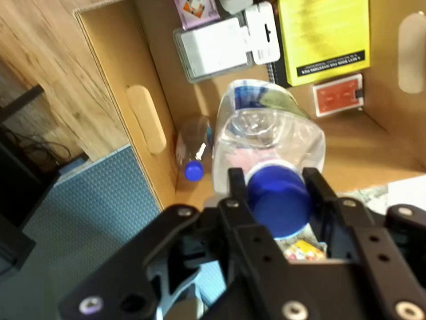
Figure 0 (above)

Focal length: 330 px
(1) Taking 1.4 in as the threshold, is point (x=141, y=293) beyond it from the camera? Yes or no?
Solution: yes
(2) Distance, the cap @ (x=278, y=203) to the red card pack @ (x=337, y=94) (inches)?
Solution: roughly 21.5 in
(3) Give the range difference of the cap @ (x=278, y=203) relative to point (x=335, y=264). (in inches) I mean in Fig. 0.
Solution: It's 2.2 in farther away.
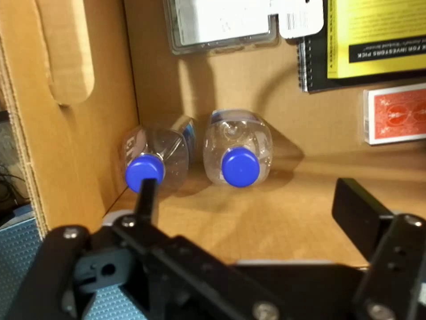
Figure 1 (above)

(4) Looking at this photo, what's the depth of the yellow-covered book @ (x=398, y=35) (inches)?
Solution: I'd estimate 14.2 in.
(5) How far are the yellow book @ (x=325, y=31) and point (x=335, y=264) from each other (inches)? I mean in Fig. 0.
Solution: I'd say 21.2 in.
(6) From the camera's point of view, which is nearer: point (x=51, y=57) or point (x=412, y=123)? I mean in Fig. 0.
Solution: Point (x=412, y=123) is in front.
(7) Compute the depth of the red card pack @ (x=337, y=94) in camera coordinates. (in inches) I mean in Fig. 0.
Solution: Depth: 24.9 in.
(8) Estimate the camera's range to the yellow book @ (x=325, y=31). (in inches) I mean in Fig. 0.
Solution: Estimated at 21.7 in.
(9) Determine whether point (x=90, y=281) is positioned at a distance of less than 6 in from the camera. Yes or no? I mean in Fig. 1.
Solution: yes
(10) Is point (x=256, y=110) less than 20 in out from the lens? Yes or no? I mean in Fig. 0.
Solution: yes
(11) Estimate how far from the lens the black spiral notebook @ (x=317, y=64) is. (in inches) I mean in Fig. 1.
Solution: The black spiral notebook @ (x=317, y=64) sits about 15.7 in away.
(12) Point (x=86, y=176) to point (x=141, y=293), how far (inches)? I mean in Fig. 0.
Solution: About 71.3 in, straight-line.
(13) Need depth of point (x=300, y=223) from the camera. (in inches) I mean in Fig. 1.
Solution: It's roughly 9.9 in from the lens.
